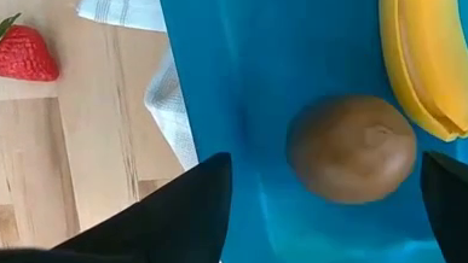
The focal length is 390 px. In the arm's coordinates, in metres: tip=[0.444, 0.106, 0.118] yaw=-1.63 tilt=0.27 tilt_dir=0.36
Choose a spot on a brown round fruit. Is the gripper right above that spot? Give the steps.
Brown round fruit: pixel (353, 148)
Where the gripper would land: (334, 136)
Offset right in the image ~ 0.007 m
Offset up in the image ~ -0.005 m
Image right, in the arm's axes = (cos(yaw), sin(yaw)) = (cos(-1.63), sin(-1.63)) = (-0.059, -0.998)
Image up, in the arm's axes = (-sin(yaw), cos(yaw)) = (0.998, -0.059)
Move = offset right * image right + offset up * image up = 0.007 * (-0.059, -0.998) + (-0.005) * (0.998, -0.059) = (-0.005, -0.007) m
New position = tip + move = (0.444, 0.106) + (-0.005, -0.007) = (0.439, 0.099) m
Length of the move = sqrt((-0.005)**2 + (-0.007)**2) = 0.009 m
Lined up (within 0.02 m)? 0.009 < 0.02, so yes
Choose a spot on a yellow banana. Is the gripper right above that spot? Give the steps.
Yellow banana: pixel (432, 28)
Where the gripper would land: (334, 136)
Offset right in the image ~ 0.040 m
Offset up in the image ~ 0.043 m
Image right, in the arm's axes = (cos(yaw), sin(yaw)) = (cos(-1.63), sin(-1.63)) = (-0.059, -0.998)
Image up, in the arm's axes = (-sin(yaw), cos(yaw)) = (0.998, -0.059)
Move = offset right * image right + offset up * image up = 0.040 * (-0.059, -0.998) + 0.043 * (0.998, -0.059) = (0.041, -0.042) m
New position = tip + move = (0.444, 0.106) + (0.041, -0.042) = (0.485, 0.064) m
Length of the move = sqrt(0.041**2 + (-0.042)**2) = 0.059 m
Lined up (within 0.02 m)? 0.059 >= 0.02, so no
